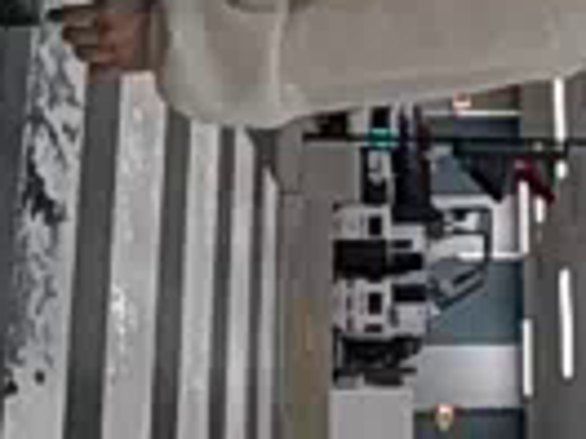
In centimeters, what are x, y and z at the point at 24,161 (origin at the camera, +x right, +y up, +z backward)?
(-69.0, 14.7, -258.5)

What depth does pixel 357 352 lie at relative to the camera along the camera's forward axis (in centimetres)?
837.7

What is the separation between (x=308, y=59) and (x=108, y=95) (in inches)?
96.55

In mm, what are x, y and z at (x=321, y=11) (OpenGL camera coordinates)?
(29, 191, -896)

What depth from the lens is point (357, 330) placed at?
27.344 feet

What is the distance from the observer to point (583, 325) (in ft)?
26.317

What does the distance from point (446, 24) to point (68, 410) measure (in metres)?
2.255

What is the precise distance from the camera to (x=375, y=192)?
8.289m

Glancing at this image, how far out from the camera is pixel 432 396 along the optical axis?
8.839 m

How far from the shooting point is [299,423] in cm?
690.1

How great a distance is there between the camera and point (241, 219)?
5.457 metres

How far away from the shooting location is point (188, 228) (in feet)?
13.944

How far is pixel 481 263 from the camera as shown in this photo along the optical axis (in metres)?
8.426

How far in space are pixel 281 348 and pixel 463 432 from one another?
279.0cm

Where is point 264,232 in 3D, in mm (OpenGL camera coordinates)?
(-165, -89, -6105)

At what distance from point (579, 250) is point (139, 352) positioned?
5.357m
